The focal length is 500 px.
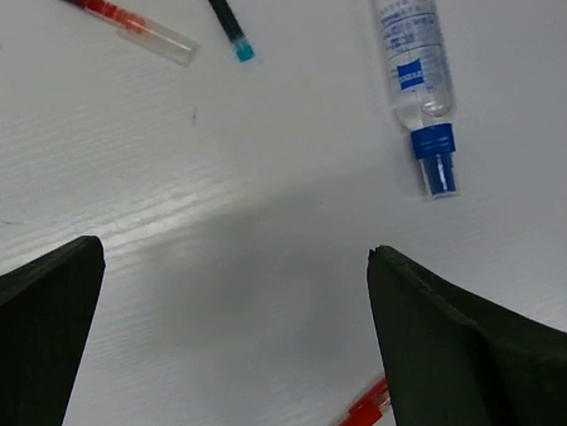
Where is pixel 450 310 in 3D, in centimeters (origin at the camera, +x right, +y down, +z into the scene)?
(3.1, 1.8, 9.5)

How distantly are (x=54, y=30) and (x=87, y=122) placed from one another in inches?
2.19

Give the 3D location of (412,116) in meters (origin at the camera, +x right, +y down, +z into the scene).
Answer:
(0.071, -0.054, 0.277)

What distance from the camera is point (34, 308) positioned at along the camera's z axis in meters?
0.10

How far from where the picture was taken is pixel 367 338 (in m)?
0.29

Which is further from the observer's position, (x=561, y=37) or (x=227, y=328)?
(x=561, y=37)

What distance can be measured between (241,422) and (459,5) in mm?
276

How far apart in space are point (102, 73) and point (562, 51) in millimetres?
278

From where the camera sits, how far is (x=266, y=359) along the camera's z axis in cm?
27.8

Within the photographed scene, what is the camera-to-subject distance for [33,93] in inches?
10.37

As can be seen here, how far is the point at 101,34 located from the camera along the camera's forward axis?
0.886 feet

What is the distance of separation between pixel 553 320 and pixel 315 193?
162 millimetres

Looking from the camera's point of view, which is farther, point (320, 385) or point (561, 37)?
point (561, 37)

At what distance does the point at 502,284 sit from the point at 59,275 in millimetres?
260

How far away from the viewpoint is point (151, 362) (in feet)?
0.88

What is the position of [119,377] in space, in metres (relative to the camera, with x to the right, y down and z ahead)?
(-0.089, 0.089, 0.265)

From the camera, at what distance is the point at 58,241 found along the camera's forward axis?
10.35 inches

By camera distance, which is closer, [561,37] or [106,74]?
[106,74]

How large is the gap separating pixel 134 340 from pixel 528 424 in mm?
235

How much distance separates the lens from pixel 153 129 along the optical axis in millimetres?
273

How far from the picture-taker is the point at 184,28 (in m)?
0.28
